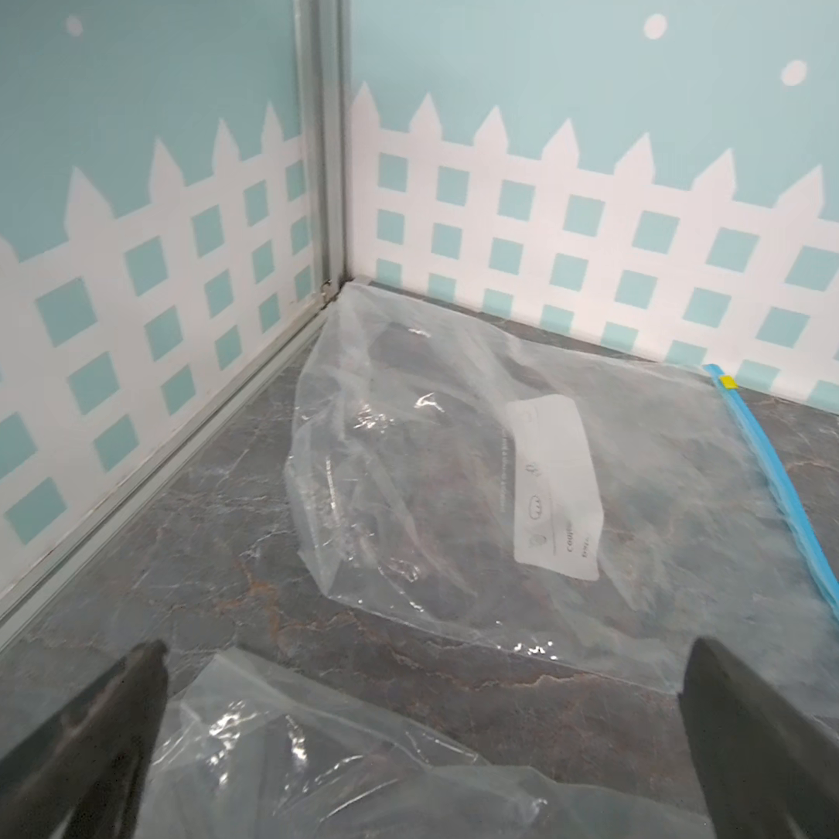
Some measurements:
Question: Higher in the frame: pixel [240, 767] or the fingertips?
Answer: The fingertips

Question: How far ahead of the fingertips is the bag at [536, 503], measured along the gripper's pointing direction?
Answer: 196 mm

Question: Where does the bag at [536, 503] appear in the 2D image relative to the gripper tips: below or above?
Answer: Above

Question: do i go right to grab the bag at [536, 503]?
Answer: Yes

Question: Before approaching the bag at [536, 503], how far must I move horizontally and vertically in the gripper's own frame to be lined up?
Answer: 72 mm to the right, 123 mm down

